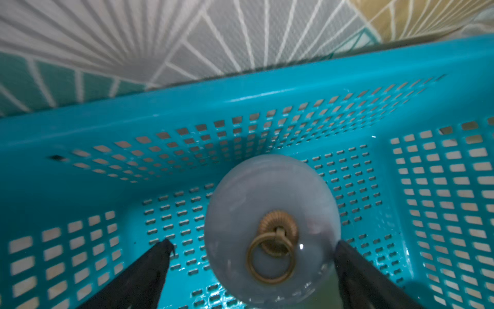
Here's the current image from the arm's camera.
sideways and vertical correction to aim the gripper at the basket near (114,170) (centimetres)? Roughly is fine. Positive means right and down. -9, -3
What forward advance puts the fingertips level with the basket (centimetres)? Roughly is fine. 4
